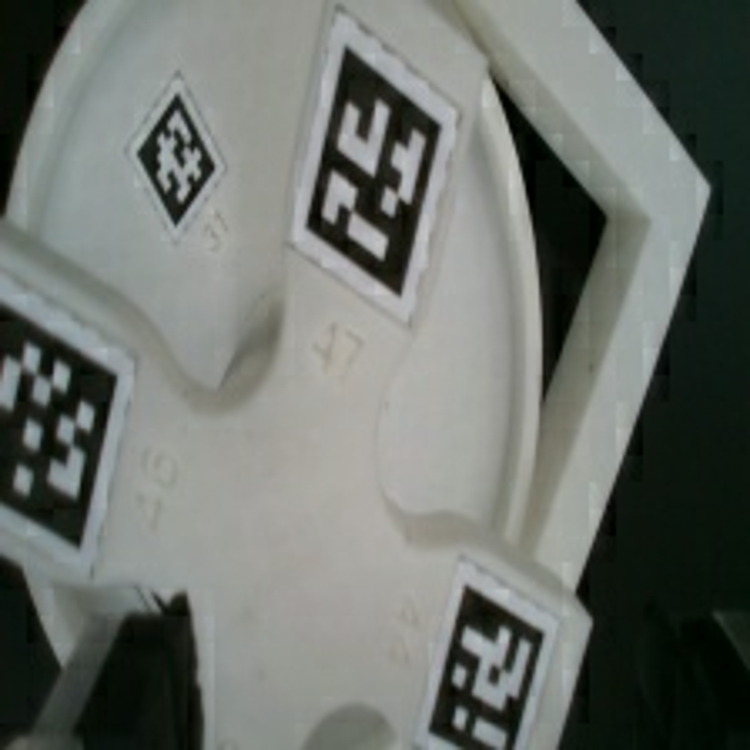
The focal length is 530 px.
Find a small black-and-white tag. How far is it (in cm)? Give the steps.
Position in the image: (497, 647)
Opposite edges: (435, 652), (542, 680)
Apparent size = sqrt((542 - 435)^2 + (680 - 652)^2) = 111 px
Real size ≈ 2.5 cm
Depth = focal length * real size / apparent size = 530 * 2.5 / 111 = 11.9 cm
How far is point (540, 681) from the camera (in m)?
0.12
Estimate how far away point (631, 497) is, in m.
0.25
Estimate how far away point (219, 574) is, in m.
0.10
